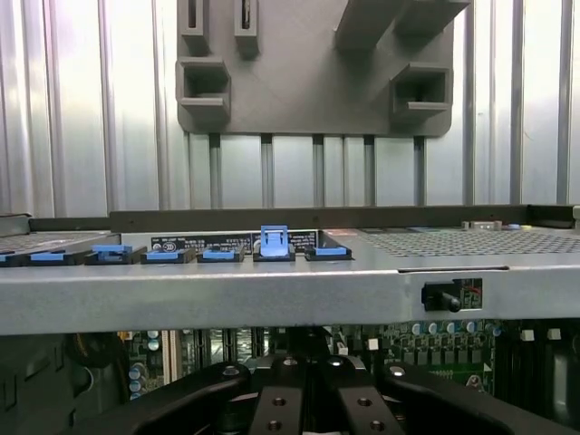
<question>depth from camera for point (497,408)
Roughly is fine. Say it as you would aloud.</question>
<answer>Eight centimetres.</answer>
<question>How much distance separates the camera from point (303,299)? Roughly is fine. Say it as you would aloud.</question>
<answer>Eleven centimetres.</answer>
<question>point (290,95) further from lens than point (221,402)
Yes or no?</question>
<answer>Yes.</answer>
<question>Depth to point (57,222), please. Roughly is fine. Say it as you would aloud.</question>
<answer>Twenty-seven centimetres.</answer>
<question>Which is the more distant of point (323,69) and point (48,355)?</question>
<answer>Point (323,69).</answer>
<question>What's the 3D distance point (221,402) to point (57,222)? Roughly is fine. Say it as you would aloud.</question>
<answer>Twenty-four centimetres.</answer>
